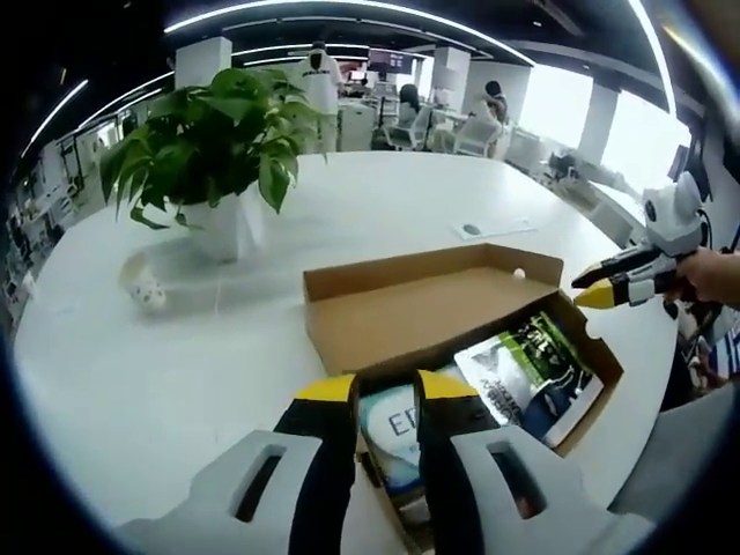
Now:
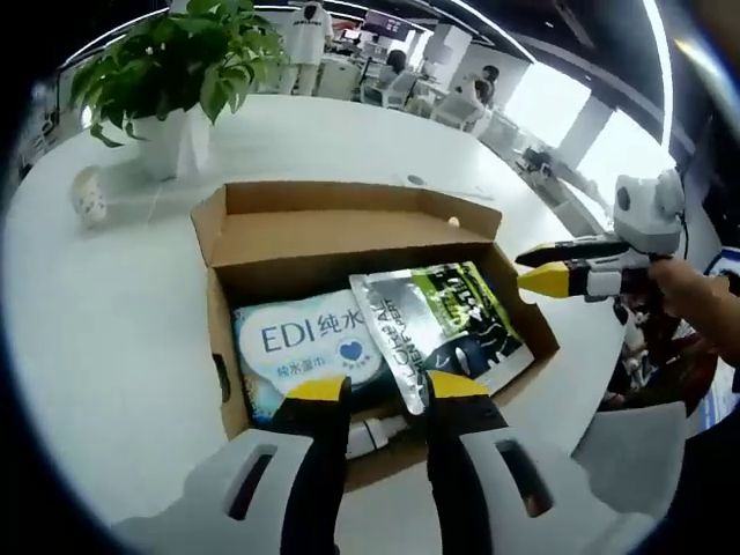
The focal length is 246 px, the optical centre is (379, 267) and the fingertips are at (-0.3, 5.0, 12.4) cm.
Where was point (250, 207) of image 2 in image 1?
[332, 292]
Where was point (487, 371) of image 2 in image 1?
[569, 408]
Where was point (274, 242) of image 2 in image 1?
[375, 330]
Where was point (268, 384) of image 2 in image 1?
[401, 461]
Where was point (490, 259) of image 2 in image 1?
[559, 305]
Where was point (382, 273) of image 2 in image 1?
[477, 344]
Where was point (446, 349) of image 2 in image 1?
[538, 398]
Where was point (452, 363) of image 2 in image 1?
[542, 408]
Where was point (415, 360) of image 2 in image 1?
[517, 414]
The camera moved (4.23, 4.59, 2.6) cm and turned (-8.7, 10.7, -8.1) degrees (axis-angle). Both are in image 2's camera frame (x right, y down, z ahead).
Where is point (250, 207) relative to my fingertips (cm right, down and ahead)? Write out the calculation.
Same point in image 1: (332, 292)
Lens distortion: too large to triangulate
Estimated depth ~ 26.7 cm
Right of the camera ~ -16.0 cm
Down from the camera ~ -7.4 cm
From the fingertips = (right, down, depth) - fingertips = (-16.0, -7.4, 26.7) - (-0.3, 5.0, 12.4) = (-15.7, -12.4, 14.3) cm
Is that point where the fingertips would close? no
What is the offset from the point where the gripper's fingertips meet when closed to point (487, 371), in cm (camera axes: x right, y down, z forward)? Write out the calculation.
Same point in image 1: (569, 408)
Lens distortion: too large to triangulate
Estimated depth ~ 18.6 cm
Right of the camera ~ 9.4 cm
Down from the camera ~ 9.1 cm
From the fingertips = (right, down, depth) - fingertips = (9.4, 9.1, 18.6) - (-0.3, 5.0, 12.4) = (9.7, 4.1, 6.2) cm
Is that point where the fingertips would close? no
